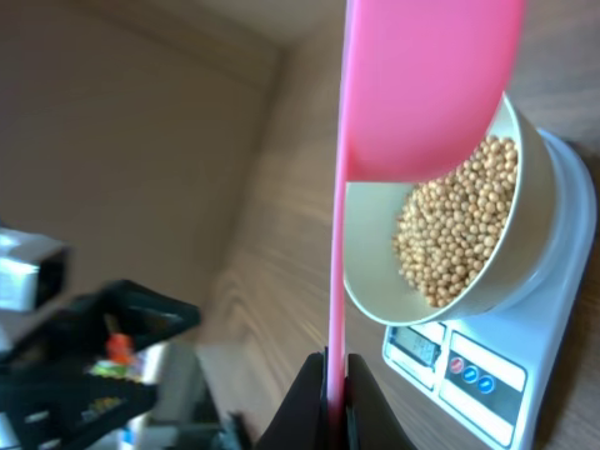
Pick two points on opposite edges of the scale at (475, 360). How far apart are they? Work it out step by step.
Real size ~ 17.9 cm
Edge pixels: (442, 408), (595, 209)
Size in the image = sqrt((595 - 442)**2 + (408 - 209)**2) = 251 px
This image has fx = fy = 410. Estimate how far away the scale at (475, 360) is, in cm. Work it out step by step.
Depth = focal length * real size / size in the image = 410 * 17.9 / 251 = 29.2 cm
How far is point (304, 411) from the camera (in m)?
0.066
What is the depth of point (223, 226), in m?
1.032
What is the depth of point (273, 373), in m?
0.610
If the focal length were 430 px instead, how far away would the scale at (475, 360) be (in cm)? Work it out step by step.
Depth = focal length * real size / size in the image = 430 * 17.9 / 251 = 30.7 cm
